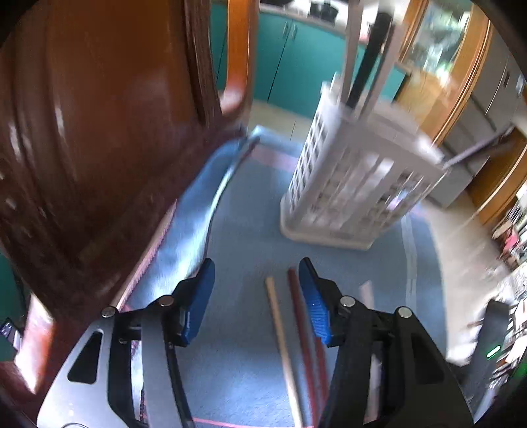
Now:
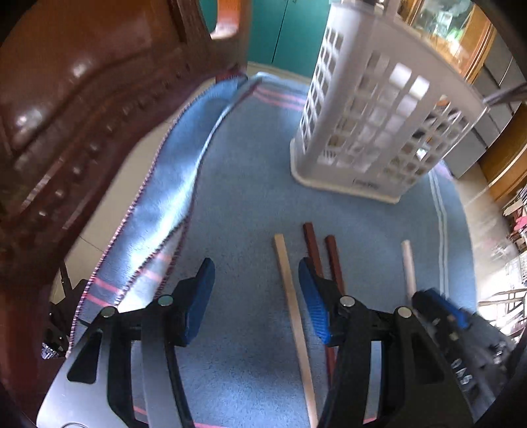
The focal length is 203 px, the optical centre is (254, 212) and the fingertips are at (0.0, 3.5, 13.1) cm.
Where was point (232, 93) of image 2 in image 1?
[234, 152]
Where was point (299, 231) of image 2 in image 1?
[285, 276]
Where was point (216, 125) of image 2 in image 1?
[222, 185]
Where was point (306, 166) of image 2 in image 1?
[293, 223]
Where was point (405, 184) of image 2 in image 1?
[374, 235]
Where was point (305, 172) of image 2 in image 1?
[292, 227]
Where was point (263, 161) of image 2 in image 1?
[258, 218]
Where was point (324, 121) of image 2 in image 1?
[307, 194]
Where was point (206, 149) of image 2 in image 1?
[215, 207]
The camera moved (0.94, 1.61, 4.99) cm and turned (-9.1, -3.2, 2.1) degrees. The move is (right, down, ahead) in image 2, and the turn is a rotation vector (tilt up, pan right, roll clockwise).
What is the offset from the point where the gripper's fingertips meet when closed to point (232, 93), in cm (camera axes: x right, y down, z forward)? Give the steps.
Match in image 1: (234, 152)
Lens distortion: too large to triangulate
Estimated depth ~ 20.8 cm
Right of the camera ~ -2.6 cm
Down from the camera ~ -14.1 cm
Offset = (right, down, depth) - fingertips = (-2.6, -14.1, 20.8) - (0.0, 3.5, 13.1) = (-2.6, -17.6, 7.7) cm
Between the fingers? no
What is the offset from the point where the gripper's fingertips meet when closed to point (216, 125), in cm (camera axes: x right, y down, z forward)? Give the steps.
Match in image 1: (222, 185)
Lens distortion: too large to triangulate
Estimated depth ~ 16.8 cm
Right of the camera ~ -3.4 cm
Down from the camera ~ -7.9 cm
Offset = (right, down, depth) - fingertips = (-3.4, -7.9, 16.8) - (0.0, 3.5, 13.1) = (-3.4, -11.4, 3.7) cm
Between the fingers? no
